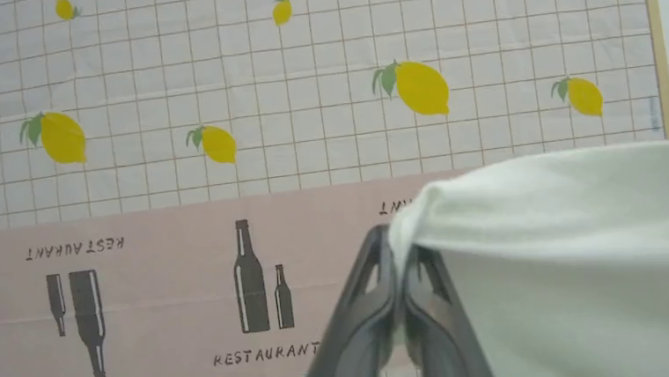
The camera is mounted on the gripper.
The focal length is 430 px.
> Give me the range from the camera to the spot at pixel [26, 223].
68.5 centimeters
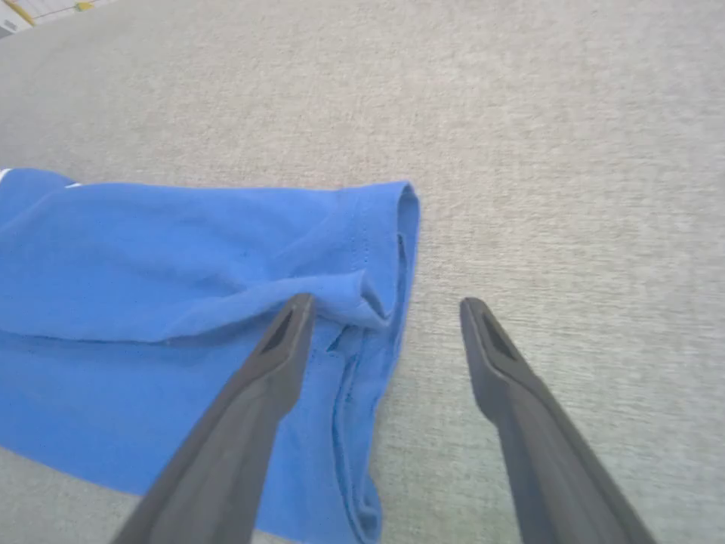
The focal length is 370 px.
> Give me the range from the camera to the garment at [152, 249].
16.8 centimeters
